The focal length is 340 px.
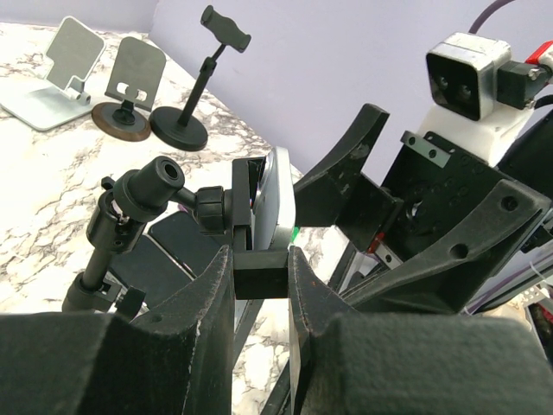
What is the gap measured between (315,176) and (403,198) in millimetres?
65

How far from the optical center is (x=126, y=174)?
6.52 inches

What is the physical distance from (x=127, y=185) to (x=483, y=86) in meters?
0.196

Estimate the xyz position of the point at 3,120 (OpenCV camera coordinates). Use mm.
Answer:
(-363, -120, 439)

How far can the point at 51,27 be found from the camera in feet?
2.099

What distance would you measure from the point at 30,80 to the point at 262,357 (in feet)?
1.756

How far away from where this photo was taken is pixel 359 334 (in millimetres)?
34

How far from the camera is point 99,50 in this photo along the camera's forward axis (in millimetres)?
468

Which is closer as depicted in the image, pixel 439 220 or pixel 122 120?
pixel 439 220

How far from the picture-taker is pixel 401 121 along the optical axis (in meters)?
0.705

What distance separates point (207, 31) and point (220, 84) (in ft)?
0.400

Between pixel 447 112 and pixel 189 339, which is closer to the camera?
pixel 189 339

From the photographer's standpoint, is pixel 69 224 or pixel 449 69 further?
pixel 69 224

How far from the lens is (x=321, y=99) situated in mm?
754

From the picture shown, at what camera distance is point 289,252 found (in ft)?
0.439

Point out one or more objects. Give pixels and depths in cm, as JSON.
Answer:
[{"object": "stand", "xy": [130, 76], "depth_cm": 51.3}]

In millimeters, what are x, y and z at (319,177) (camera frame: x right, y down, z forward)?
(29, -24, 243)

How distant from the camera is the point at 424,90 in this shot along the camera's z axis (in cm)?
66.6
